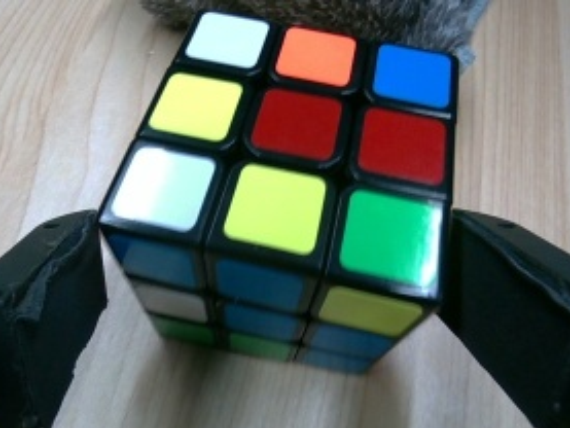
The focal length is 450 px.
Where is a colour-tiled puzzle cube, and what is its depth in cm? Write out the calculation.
Location: (274, 208)
Edge pixels: (124, 162), (448, 222)
Span in pixels = √((448 - 124)² + (222 - 162)²) = 330 px
True span ≈ 5.5 cm
Distance = focal length × true span / span in pixels = 450 × 5.5 / 330 = 7.5 cm
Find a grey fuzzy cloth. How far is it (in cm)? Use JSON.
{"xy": [433, 25], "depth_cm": 13.5}
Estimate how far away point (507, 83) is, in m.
0.165
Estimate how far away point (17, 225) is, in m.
0.136
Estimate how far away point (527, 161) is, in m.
0.148
